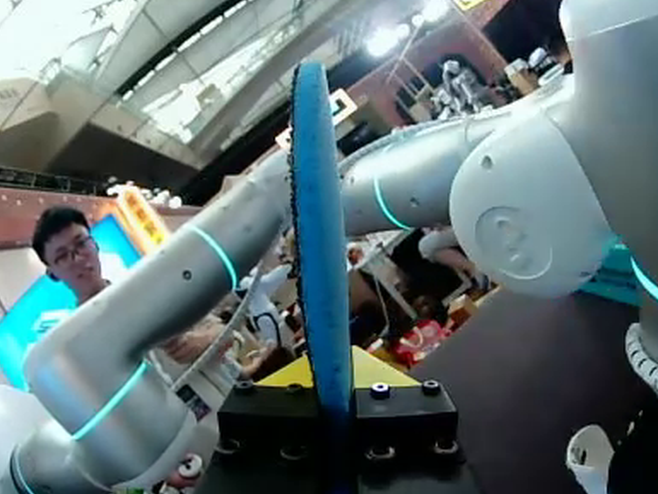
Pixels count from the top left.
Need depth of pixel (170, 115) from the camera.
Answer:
about 235in
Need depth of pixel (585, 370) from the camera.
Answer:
about 18in
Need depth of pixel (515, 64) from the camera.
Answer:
about 166in
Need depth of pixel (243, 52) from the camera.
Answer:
about 235in
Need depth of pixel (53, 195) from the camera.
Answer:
about 126in
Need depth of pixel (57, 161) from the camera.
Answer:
about 164in
